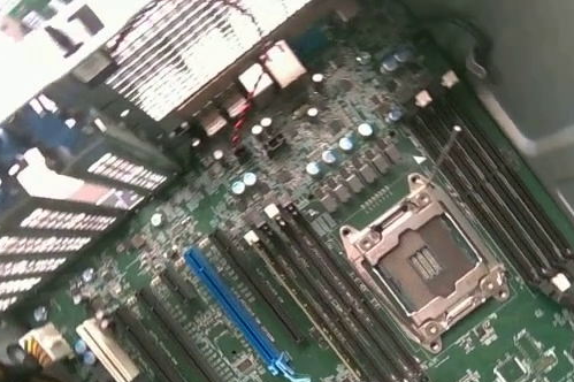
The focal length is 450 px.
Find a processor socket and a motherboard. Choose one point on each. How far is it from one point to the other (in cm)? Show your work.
Processor socket: at (422, 257), depth ≈ 29.6 cm
Motherboard: at (356, 231), depth ≈ 29.4 cm
Offset in the image plane ≈ 4.7 cm
Depth offset = 29.6 − 29.4 = 0.2 cm
Straight-line distance = √(offset in the image plane² + depth offset²) = √(4.7² + 0.2²) = 4.7 cm
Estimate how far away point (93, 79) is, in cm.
16.4
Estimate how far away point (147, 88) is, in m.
0.22
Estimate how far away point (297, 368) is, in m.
0.30
